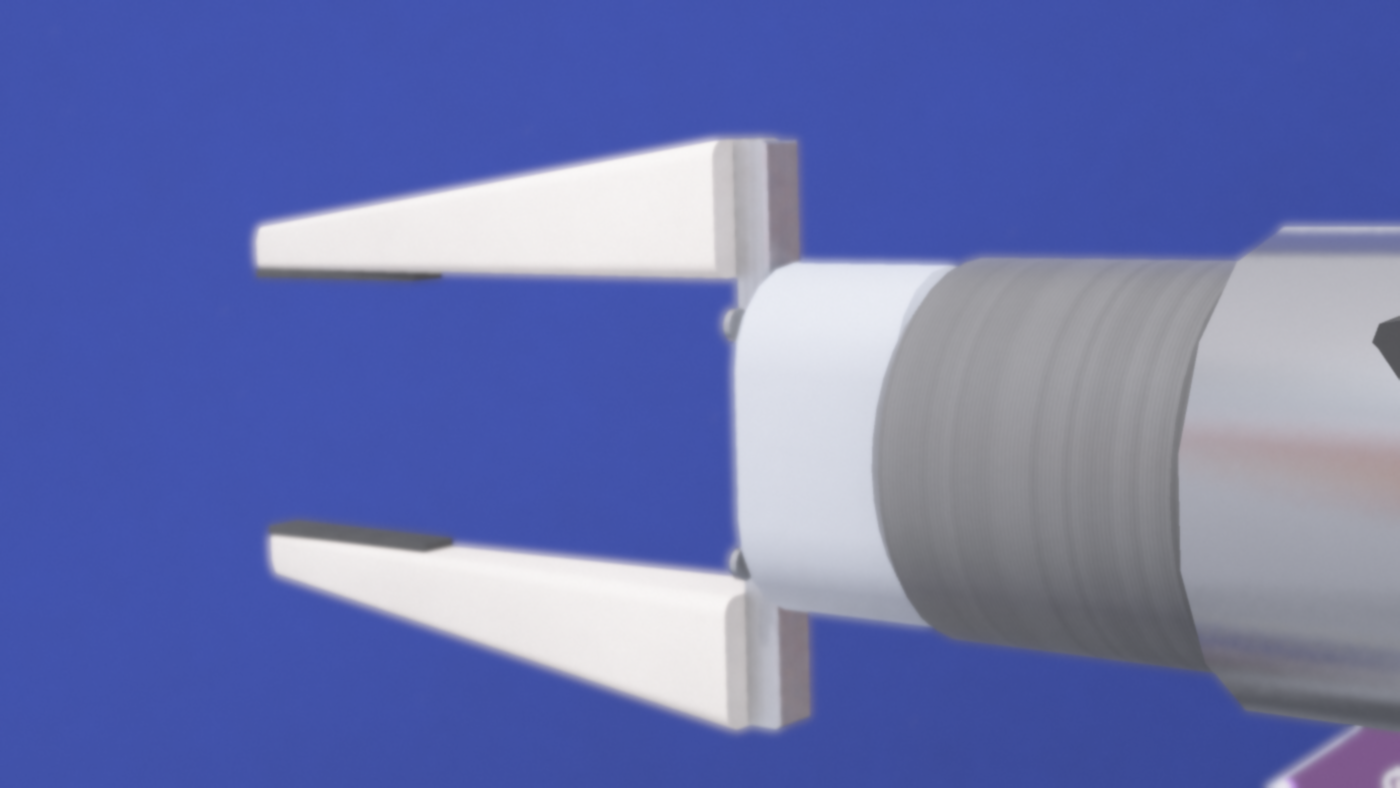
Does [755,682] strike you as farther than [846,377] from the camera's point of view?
Yes

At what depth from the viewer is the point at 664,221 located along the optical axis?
13.34 inches

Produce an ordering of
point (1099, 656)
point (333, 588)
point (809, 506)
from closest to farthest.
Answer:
point (1099, 656) → point (809, 506) → point (333, 588)

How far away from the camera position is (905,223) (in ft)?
4.687

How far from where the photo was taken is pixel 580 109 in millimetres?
1449

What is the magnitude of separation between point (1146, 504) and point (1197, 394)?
1.5 centimetres

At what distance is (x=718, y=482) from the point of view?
1.391m

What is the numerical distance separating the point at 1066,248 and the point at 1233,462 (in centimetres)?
117.5

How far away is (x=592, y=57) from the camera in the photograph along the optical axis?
1.457m

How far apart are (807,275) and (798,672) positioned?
60mm

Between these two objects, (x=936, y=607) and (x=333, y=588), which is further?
(x=333, y=588)

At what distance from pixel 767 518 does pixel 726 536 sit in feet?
3.478

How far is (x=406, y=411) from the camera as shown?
4.603 ft

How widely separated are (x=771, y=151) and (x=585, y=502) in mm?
1063

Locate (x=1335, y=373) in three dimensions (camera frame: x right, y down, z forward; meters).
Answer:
(0.071, -0.002, 0.260)

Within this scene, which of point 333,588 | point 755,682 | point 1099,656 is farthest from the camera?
point 333,588

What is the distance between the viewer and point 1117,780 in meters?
1.346

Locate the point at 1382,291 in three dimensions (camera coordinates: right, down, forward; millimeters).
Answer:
(77, -12, 264)

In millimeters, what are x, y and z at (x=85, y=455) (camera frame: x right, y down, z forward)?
(-368, 37, 1398)

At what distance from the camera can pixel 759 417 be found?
324 mm

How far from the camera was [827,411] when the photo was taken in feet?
1.039

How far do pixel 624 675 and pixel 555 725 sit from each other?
1.017 meters
